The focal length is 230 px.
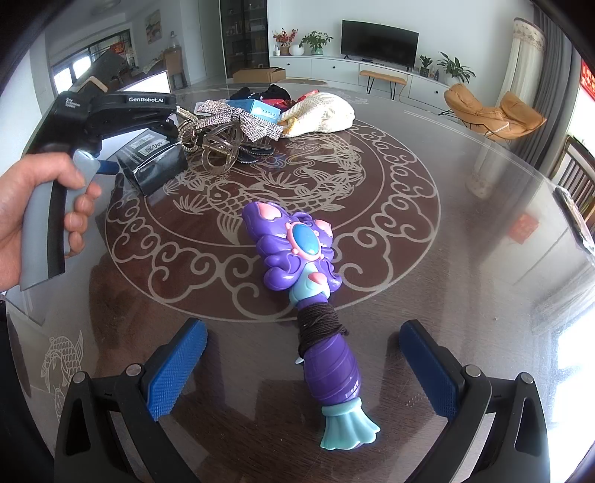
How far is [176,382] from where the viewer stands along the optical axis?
0.071 m

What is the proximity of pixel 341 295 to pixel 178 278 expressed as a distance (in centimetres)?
10.4

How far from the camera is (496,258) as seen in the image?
0.143m

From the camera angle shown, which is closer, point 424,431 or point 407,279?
point 424,431

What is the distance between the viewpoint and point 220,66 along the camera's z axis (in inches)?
114.01

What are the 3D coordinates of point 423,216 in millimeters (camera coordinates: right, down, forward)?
(100, -32, 167)

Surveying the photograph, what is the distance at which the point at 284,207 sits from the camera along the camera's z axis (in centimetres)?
17.0

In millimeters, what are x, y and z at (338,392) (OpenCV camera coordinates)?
(14, 52, 75)

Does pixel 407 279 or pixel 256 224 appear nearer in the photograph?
pixel 256 224

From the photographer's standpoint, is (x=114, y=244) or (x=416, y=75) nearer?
(x=114, y=244)

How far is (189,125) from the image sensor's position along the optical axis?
20.1 cm

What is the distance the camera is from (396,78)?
1.733m

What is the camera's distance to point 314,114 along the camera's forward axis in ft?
0.726

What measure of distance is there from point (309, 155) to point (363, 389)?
0.684ft

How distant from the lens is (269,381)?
0.100 meters

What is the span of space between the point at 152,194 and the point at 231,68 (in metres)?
3.800

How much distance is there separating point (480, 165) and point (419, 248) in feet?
0.774

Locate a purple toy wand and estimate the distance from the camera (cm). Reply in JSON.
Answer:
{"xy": [305, 282], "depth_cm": 10.4}
